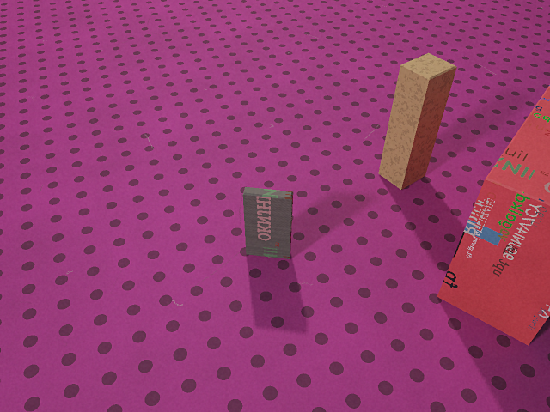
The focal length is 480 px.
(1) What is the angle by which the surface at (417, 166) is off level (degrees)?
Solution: 90
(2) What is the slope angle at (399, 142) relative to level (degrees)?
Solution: 90
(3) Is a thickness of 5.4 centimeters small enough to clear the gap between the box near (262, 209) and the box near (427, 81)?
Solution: Yes
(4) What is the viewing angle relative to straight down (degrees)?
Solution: 46
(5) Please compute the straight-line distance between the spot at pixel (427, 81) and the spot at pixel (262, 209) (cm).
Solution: 12.0
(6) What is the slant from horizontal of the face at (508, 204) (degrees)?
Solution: 90
